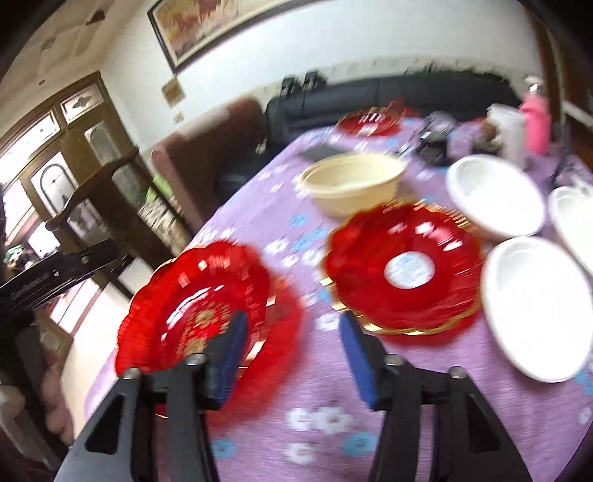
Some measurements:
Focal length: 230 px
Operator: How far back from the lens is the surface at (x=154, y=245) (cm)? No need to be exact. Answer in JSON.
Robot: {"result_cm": 70}
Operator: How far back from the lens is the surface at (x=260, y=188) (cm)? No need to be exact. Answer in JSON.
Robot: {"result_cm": 43}
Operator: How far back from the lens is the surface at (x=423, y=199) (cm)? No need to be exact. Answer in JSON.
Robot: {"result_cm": 27}
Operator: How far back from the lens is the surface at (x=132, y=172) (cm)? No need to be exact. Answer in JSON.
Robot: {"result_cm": 244}
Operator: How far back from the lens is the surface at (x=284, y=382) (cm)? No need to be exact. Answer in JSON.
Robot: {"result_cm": 17}
